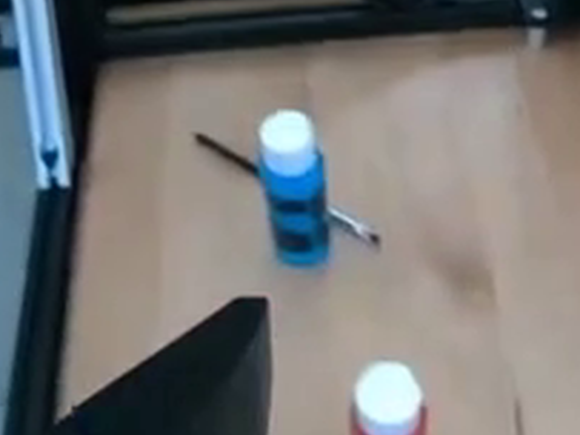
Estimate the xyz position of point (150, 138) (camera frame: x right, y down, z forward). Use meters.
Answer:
(-0.088, -0.051, 0.598)

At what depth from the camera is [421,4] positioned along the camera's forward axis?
61.4 centimetres

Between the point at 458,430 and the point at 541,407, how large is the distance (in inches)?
1.76

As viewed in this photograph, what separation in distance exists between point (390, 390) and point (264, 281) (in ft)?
0.55

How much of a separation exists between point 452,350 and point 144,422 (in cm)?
43.1

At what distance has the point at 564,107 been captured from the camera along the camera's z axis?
22.98 inches

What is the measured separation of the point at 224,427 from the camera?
83 mm

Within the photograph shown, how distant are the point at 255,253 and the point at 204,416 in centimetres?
46.4

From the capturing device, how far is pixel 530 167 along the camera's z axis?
558 millimetres

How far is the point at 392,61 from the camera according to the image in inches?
24.42

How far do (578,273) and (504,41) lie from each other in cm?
18.8

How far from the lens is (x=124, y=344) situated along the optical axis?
51.5 centimetres

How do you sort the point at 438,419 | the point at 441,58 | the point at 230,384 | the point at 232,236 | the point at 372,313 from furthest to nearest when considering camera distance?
the point at 441,58
the point at 232,236
the point at 372,313
the point at 438,419
the point at 230,384

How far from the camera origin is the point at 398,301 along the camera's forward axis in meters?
0.51

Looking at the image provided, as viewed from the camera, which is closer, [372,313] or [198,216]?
[372,313]

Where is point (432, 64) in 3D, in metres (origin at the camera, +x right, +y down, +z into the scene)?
(0.097, -0.103, 0.615)

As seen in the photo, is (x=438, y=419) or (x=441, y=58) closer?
(x=438, y=419)

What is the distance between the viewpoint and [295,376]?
49.3cm

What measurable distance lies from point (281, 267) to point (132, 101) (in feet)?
0.55

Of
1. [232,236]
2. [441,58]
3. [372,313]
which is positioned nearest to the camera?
[372,313]

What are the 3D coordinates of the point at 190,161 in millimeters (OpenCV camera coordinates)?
(-61, -35, 584)

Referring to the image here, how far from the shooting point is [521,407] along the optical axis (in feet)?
1.54
